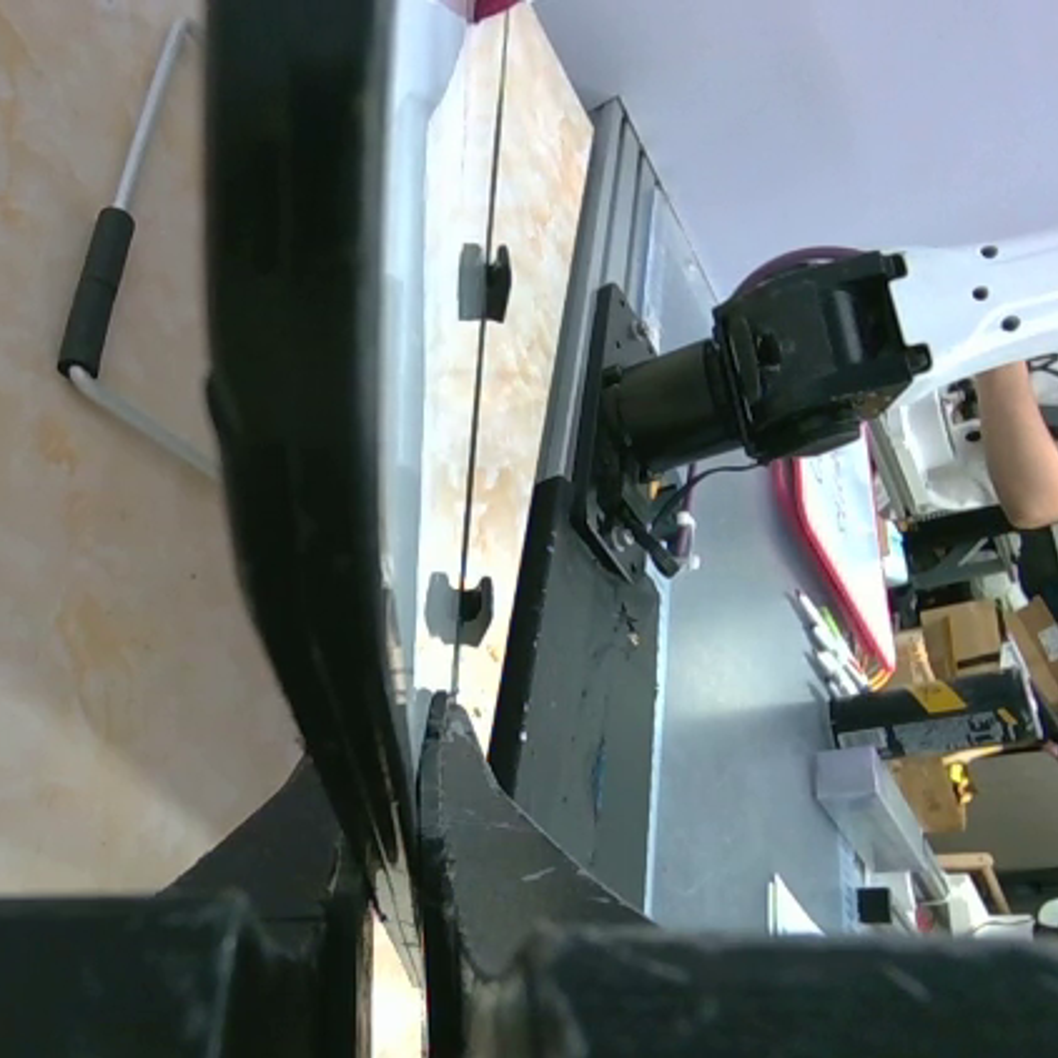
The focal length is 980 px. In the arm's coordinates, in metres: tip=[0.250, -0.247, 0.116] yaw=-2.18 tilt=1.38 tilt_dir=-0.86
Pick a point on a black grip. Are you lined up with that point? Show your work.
Black grip: at (111, 236)
Spot straight below the gripper: (11, 807)
Error right in the picture ≈ 0.000 m
Error up in the picture ≈ 0.155 m
Picture right, in the arm's axes = (cos(yaw), sin(yaw)) = (cos(-2.18), sin(-2.18)) = (-0.572, -0.820)
Picture up, in the arm's axes = (-sin(yaw), cos(yaw)) = (0.820, -0.572)
Move = error right × picture right + error up × picture up = 0.000 × (-0.572, -0.820) + 0.155 × (0.820, -0.572) = (0.127, -0.089) m
Goal = tip + move = (0.250, -0.247) + (0.127, -0.089) = (0.377, -0.336) m
Distance to move = √(0.127² + (-0.089)²) = 0.155 m
Lined up (within 0.02 m)? 0.155 ≥ 0.02, so no
